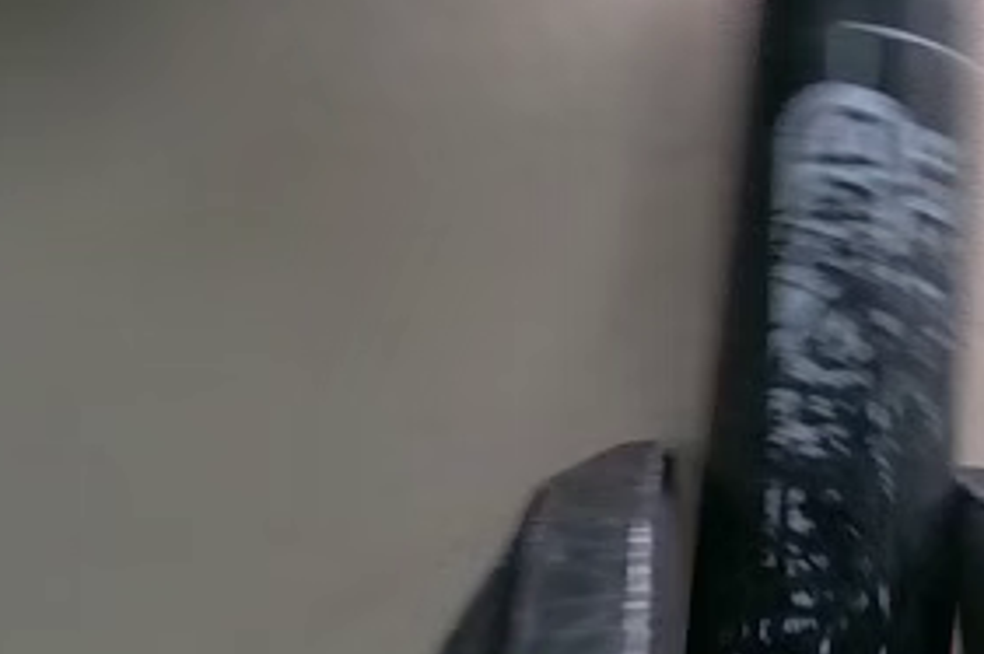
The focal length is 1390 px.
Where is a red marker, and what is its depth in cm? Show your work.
Pixel: (842, 313)
Edge pixels: (700, 497), (948, 512)
Apparent size = sqrt((948 - 700)^2 + (512 - 497)^2) = 248 px
Actual size: about 1.6 cm
Distance = focal length * actual size / apparent size = 1390 * 1.6 / 248 = 9.0 cm
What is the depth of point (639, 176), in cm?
11.1
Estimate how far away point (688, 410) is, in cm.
10.9
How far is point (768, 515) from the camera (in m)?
0.089
